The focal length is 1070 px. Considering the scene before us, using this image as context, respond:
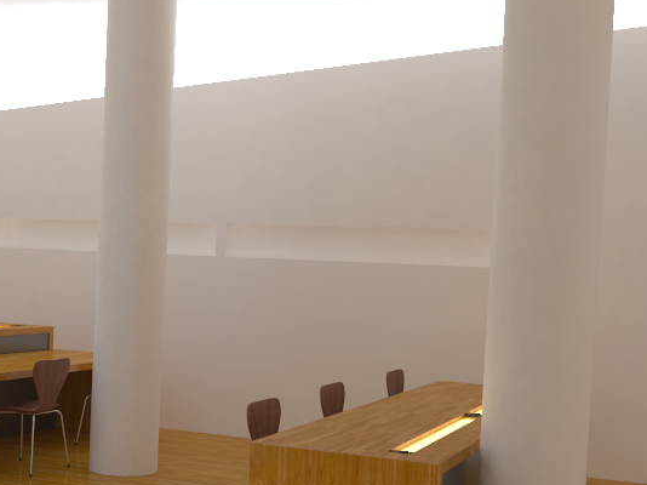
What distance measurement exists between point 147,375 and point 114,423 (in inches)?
13.9

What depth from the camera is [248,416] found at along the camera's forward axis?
4.70 metres

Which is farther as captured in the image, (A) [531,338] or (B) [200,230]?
(B) [200,230]

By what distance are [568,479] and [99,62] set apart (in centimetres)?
588

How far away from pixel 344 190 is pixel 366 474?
413 cm

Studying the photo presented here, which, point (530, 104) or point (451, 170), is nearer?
point (530, 104)

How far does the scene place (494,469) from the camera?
4340 millimetres

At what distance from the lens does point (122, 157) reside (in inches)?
253

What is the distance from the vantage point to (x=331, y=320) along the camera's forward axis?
7.96 m

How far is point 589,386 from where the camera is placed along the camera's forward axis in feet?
14.3

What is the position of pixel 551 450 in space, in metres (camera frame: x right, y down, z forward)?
(0.89, 0.82, 4.26)

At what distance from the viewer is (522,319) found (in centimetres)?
430

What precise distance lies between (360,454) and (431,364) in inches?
146

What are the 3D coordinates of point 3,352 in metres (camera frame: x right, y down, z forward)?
(-2.30, 0.78, 7.55)

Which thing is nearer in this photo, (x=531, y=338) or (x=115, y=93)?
(x=531, y=338)

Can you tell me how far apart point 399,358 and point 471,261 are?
87 centimetres

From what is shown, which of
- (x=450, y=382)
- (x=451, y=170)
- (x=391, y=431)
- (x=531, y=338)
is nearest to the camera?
(x=531, y=338)

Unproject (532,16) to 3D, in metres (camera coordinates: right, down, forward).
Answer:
(0.81, -0.88, 4.35)

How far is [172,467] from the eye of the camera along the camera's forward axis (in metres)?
6.76

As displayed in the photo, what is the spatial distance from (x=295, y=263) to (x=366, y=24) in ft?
6.02

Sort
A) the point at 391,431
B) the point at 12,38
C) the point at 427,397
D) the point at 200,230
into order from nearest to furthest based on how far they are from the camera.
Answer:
the point at 391,431
the point at 427,397
the point at 200,230
the point at 12,38

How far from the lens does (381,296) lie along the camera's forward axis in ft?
25.7

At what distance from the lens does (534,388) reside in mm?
4270
